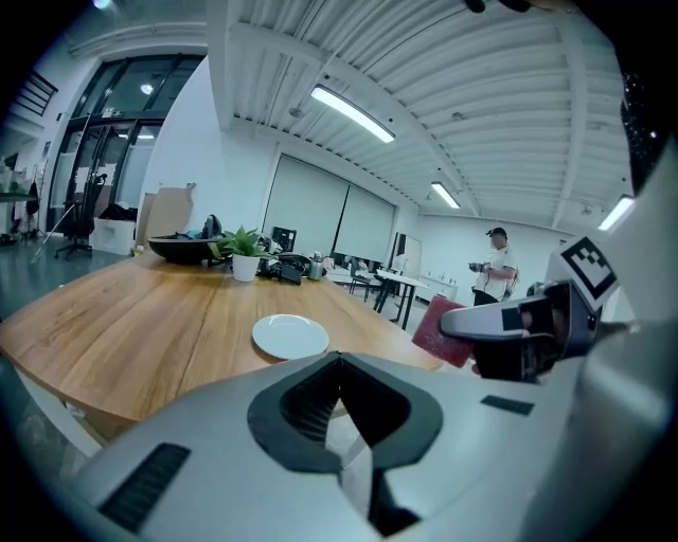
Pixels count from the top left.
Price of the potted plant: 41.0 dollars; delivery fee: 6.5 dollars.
**From this vantage point, how far off is the surface at (301,230) in m?**
3.41

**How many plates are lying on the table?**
Just one plate.

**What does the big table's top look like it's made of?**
It looks like wood, with a visible brown grain.

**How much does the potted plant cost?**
The potted plant costs 41.0 dollars.

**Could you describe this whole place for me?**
It's a large indoor workspace with white walls, a ribbed white ceiling and long bright lights. A wooden table in front holds a pale plate, a potted plant and some clutter, while a gripper reaches in from the bottom and another holds a reddish object on the right. Someone in a cap and a light top stands in the background.

